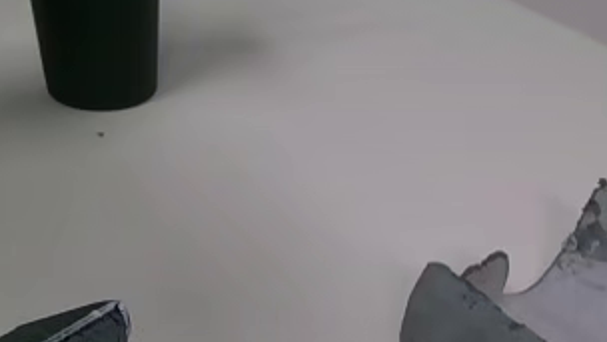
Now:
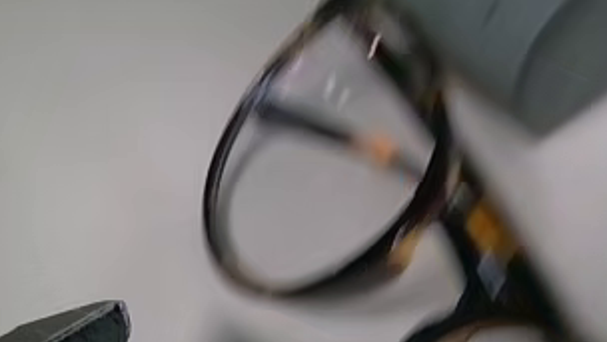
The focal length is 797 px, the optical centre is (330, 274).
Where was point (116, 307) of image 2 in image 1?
on the gripper
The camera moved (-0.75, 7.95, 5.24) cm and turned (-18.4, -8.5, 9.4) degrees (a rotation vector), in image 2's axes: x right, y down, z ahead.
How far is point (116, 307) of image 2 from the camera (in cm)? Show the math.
Same point in image 1: it moves with the camera, so can't triangulate
Depth: about 9.6 cm
